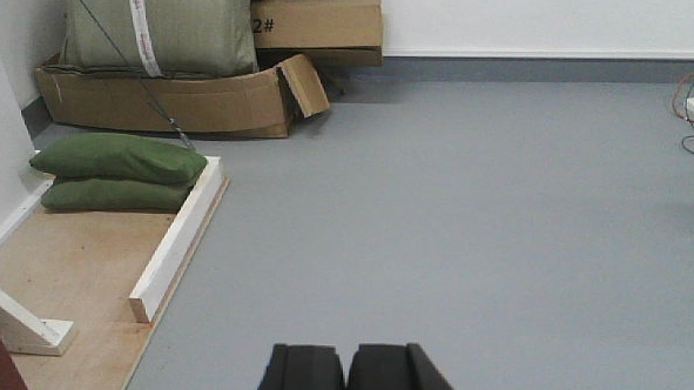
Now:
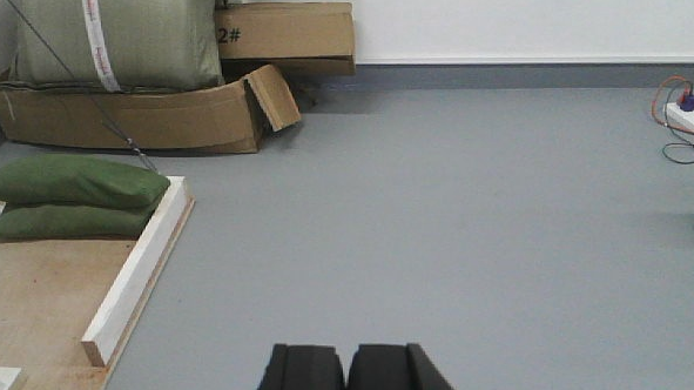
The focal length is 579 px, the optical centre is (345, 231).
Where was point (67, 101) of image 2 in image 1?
[112, 85]
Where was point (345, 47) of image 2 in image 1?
[374, 38]
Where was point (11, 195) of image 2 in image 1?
[61, 168]
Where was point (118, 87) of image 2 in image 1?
[159, 72]
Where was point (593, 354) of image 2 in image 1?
[605, 326]
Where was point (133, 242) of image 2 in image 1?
[173, 215]
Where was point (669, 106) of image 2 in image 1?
[690, 101]
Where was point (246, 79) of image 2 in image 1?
[279, 67]
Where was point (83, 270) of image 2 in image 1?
[127, 239]
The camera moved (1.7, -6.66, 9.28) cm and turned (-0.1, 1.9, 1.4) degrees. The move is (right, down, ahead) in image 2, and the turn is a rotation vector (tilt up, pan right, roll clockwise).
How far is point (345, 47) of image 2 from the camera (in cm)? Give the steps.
Match in image 1: (374, 38)
Lens distortion: small
With the camera's turn undone = (374, 38) rotated by (0.1, -1.9, -1.4) degrees = (350, 37)
Disparity in y = 37 - 47 = -10 px
Pixels from centre = 37 - 231 = -194 px
Depth = (focal length × move down - pixels from centre × move ahead) / disparity = (579 × (-6.66) - (-194) × 9.28) / (-10) = (-3856.14 - (-1800.32)) / (-10) = -2055.82 / (-10) = 205.6 cm
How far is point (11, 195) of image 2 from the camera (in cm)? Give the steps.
Match in image 1: (61, 168)
Lens distortion: small
With the camera's turn undone = (61, 168) rotated by (0.1, -1.9, -1.4) degrees = (35, 173)
Disparity in x = 35 - 11 = 24 px
Pixels from centre = 35 - 345 = -310 px
Depth = (focal length × move right - pixels from centre × move ahead) / disparity = (579 × 1.7 - (-310) × 9.28) / 24 = (984.3 - (-2876.8)) / 24 = 3861.1 / 24 = 160.9 cm
